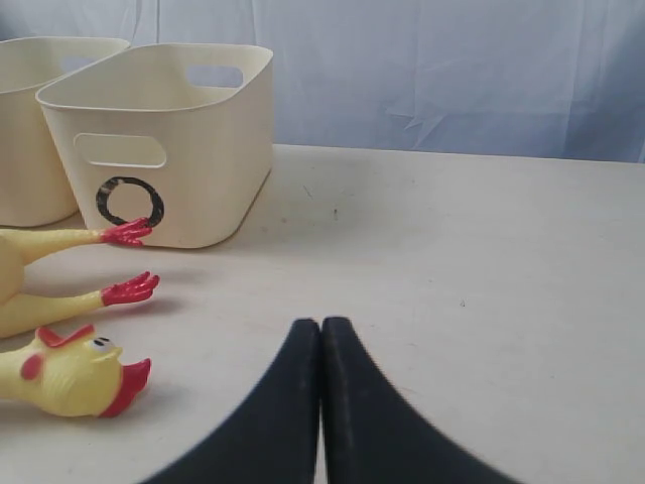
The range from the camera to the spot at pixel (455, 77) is 72 centimetres.
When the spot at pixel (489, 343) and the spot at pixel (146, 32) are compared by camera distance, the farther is the spot at pixel (146, 32).
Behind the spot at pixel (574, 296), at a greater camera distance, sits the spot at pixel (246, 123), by 6 centimetres.
